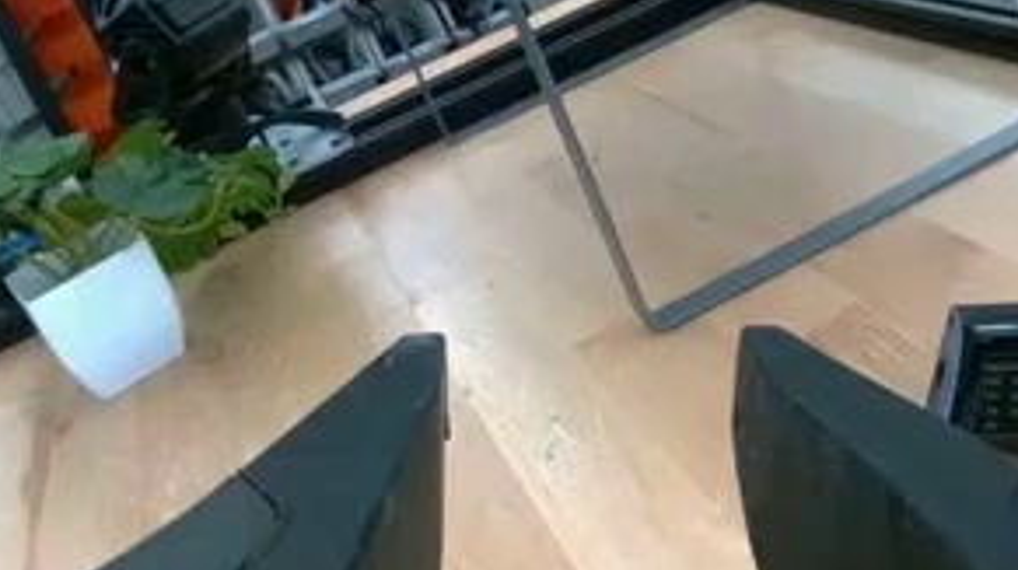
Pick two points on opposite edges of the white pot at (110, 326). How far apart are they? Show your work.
Physical span ≈ 6.5 cm
Opposite edges: (47, 345), (163, 274)
Apparent span = √((163 − 47)² + (345 − 274)²) = 136 px
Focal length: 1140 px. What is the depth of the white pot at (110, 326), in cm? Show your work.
Depth = focal length × physical span ÷ apparent span = 1140 × 6.5 ÷ 136 = 54.5 cm
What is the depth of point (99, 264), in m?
0.550
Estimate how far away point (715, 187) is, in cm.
53.9
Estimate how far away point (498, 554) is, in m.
0.364
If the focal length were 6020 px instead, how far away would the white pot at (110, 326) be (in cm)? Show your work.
Depth = focal length × physical span ÷ apparent span = 6020 × 6.5 ÷ 136 = 287.7 cm
